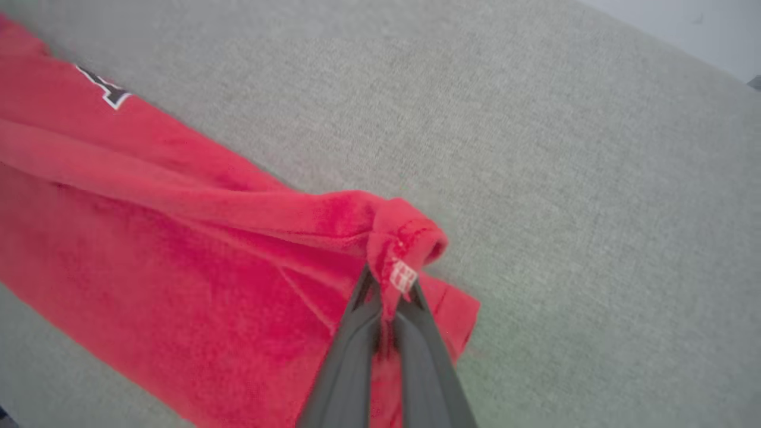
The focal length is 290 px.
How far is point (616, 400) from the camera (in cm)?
14.4
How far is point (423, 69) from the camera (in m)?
0.199
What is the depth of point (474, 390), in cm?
14.6
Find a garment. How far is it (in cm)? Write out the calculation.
Location: (188, 265)
Edges: (115, 368), (217, 144)
Size in pixels = √((217 - 115)² + (368 - 144)²) = 246 px
Physical size ≈ 12.9 cm
Depth = focal length × physical size / size in pixels = 290 × 12.9 / 246 = 15.2 cm
